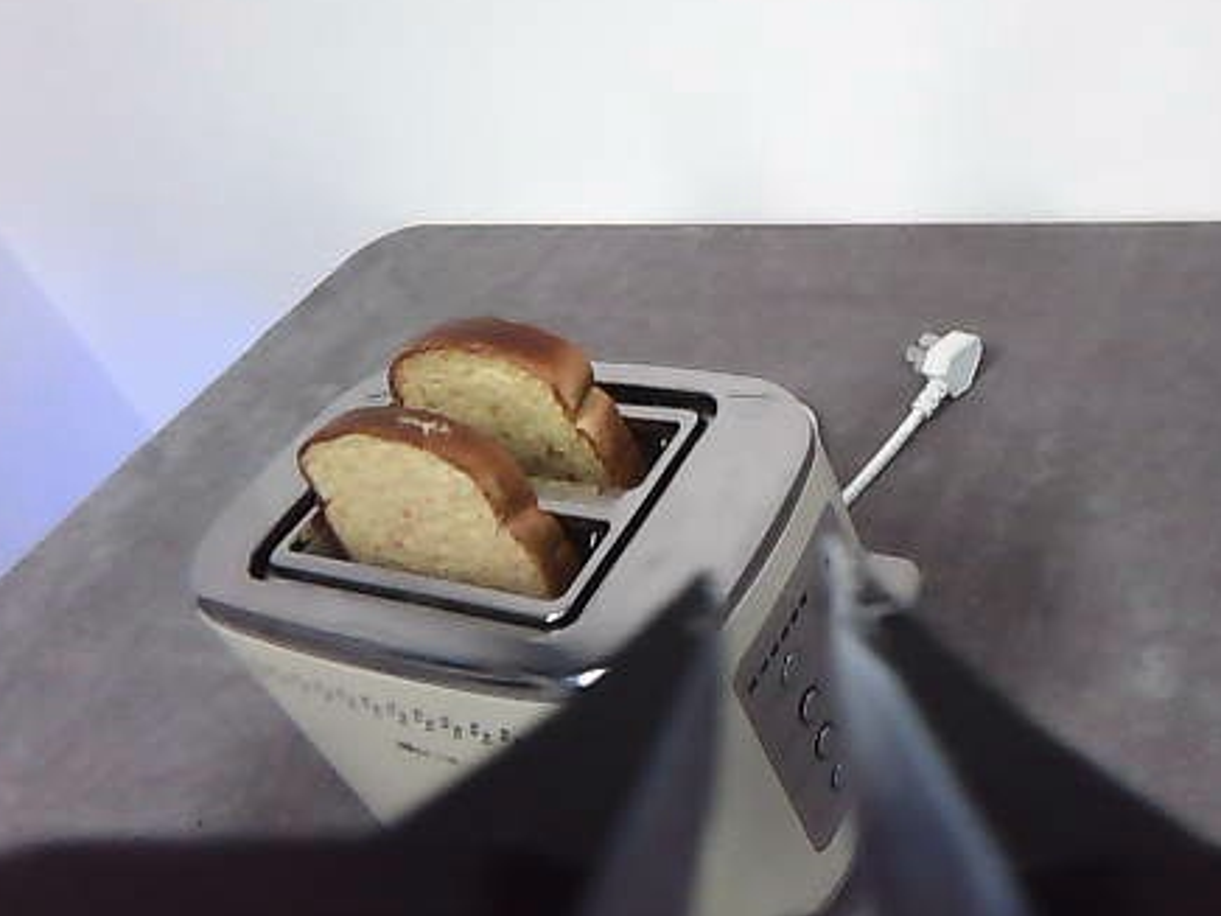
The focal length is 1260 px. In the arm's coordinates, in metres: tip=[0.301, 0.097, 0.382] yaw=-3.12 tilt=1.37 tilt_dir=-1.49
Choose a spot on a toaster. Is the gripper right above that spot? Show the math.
Toaster: pixel (410, 676)
Going straight down, the gripper lands: below the picture
Offset right in the picture: about -0.183 m
Offset up in the picture: about 0.209 m
Picture right, in the arm's axes = (cos(yaw), sin(yaw)) = (cos(-3.12), sin(-3.12)) = (-1.000, -0.022)
Picture up, in the arm's axes = (-sin(yaw), cos(yaw)) = (0.022, -1.000)
Move = offset right * picture right + offset up * picture up = -0.183 * (-1.000, -0.022) + 0.209 * (0.022, -1.000) = (0.188, -0.205) m
Target = tip + move = (0.301, 0.097) + (0.188, -0.205) = (0.489, -0.108) m
Distance to move = sqrt(0.188^2 + (-0.205)^2) = 0.278 m
Lined up (within 0.02 m)? 0.278 >= 0.02, so no
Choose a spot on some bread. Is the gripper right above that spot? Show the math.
Bread: pixel (421, 494)
Going straight down, the gripper lands: below the picture
Offset right in the picture: about -0.177 m
Offset up in the picture: about 0.264 m
Picture right, in the arm's axes = (cos(yaw), sin(yaw)) = (cos(-3.12), sin(-3.12)) = (-1.000, -0.022)
Picture up, in the arm's axes = (-sin(yaw), cos(yaw)) = (0.022, -1.000)
Move = offset right * picture right + offset up * picture up = -0.177 * (-1.000, -0.022) + 0.264 * (0.022, -1.000) = (0.183, -0.260) m
Target = tip + move = (0.301, 0.097) + (0.183, -0.260) = (0.484, -0.163) m
Distance to move = sqrt(0.183^2 + (-0.260)^2) = 0.318 m
Lined up (within 0.02 m)? 0.318 >= 0.02, so no
